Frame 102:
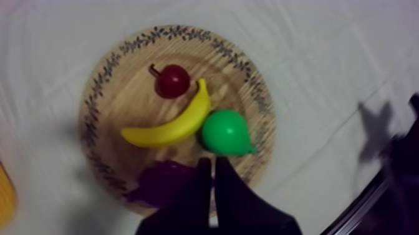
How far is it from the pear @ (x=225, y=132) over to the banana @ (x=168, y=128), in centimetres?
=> 8.4 centimetres
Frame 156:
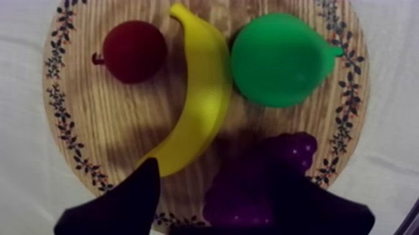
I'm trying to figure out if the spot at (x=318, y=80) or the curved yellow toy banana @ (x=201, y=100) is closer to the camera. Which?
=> the spot at (x=318, y=80)
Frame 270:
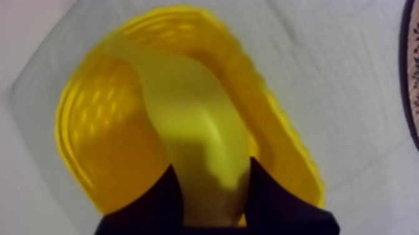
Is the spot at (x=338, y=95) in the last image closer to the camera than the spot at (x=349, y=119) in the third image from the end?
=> yes
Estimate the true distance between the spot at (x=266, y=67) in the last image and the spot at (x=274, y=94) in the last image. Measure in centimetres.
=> 3.1 centimetres
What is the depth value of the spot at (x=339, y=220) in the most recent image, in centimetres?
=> 28.6 centimetres
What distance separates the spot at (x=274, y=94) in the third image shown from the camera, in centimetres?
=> 26.8 centimetres
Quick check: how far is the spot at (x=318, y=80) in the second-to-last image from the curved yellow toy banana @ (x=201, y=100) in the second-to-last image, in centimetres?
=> 8.7 centimetres
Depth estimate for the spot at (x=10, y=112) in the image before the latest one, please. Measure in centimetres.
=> 23.6 centimetres
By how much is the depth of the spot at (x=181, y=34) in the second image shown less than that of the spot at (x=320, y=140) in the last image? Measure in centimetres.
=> 7.0 centimetres
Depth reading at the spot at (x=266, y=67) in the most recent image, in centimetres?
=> 26.4 centimetres
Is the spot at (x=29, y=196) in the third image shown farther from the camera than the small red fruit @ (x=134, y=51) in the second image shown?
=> yes
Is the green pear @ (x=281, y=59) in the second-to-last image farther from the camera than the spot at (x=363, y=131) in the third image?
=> no
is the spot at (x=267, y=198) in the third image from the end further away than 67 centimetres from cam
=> no
